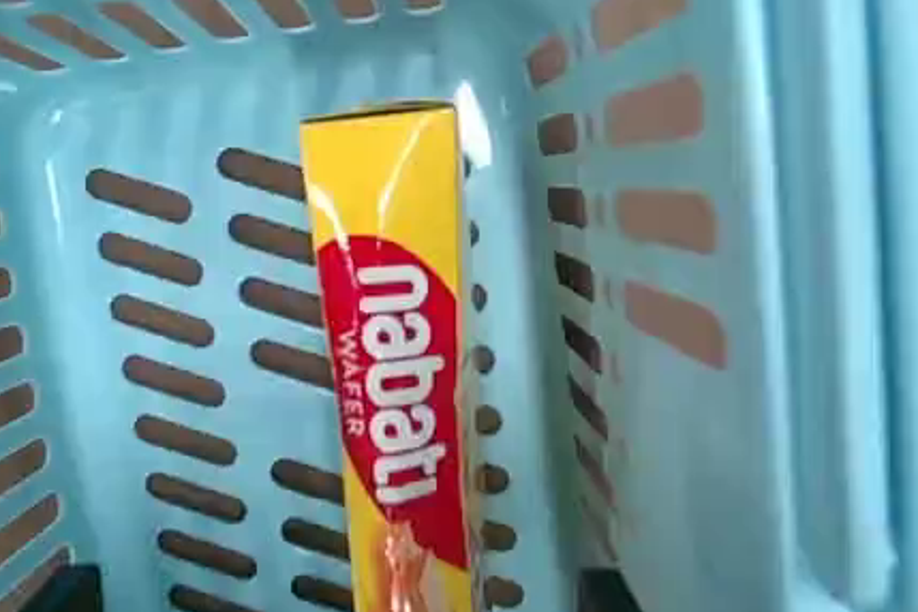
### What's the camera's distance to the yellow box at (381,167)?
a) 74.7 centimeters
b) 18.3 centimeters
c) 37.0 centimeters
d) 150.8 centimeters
b

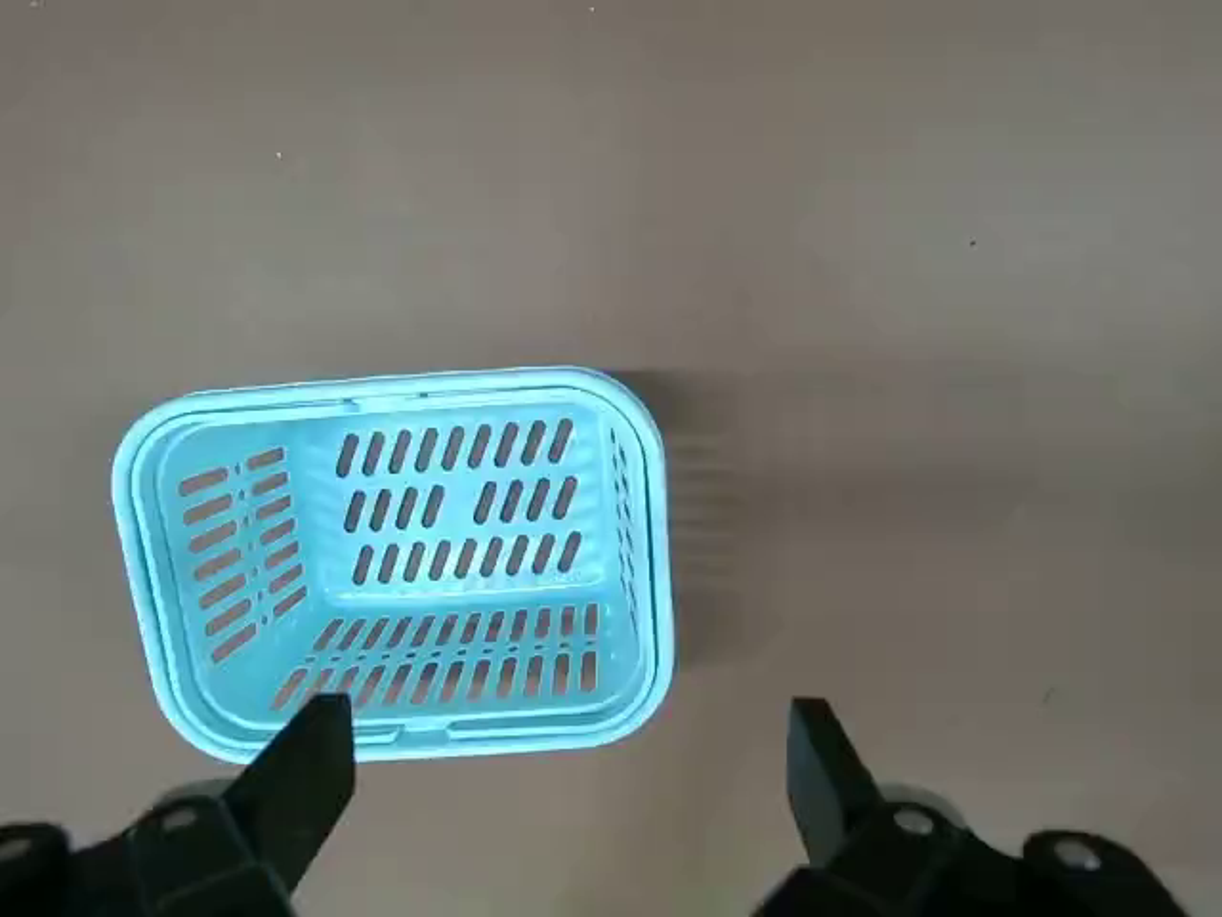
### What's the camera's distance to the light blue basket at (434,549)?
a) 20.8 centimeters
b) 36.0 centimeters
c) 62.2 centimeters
c

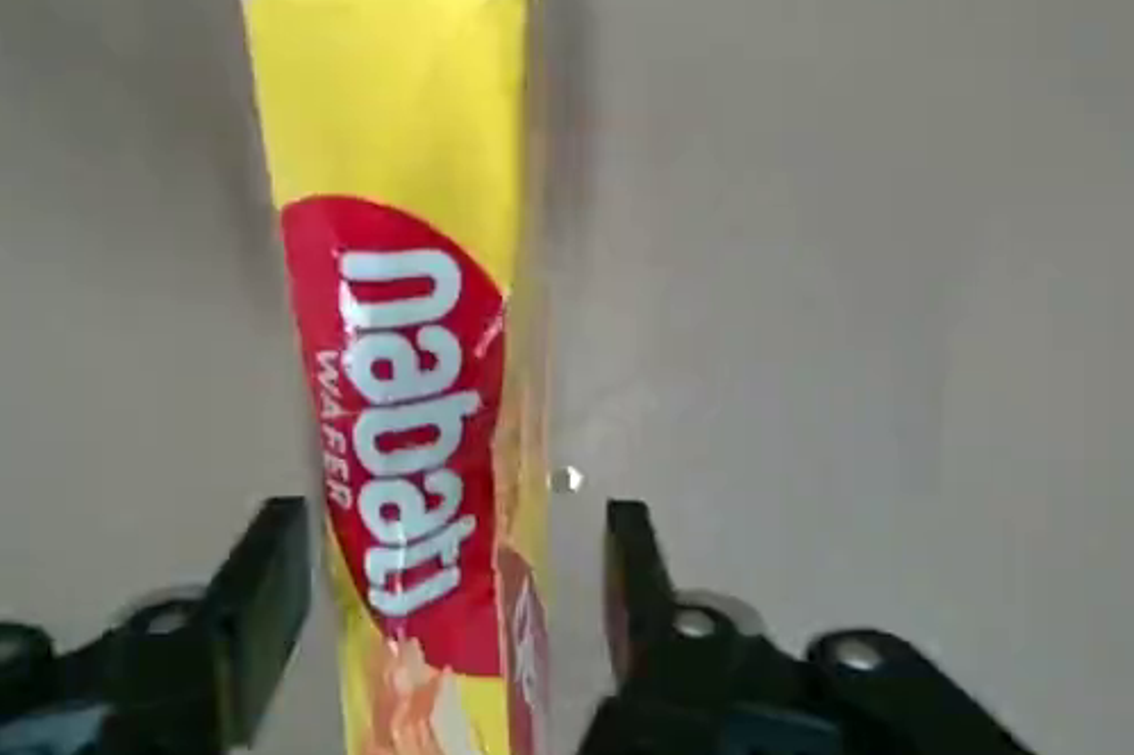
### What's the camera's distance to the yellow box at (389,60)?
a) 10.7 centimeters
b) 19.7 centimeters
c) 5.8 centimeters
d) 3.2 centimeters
a

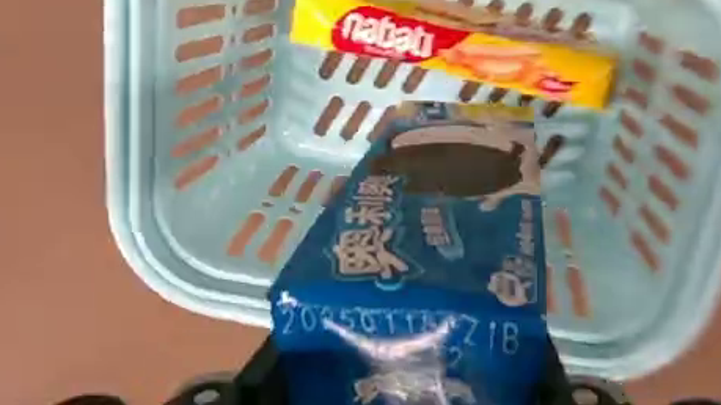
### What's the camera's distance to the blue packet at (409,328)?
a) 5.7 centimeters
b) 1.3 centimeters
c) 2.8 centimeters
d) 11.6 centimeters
d

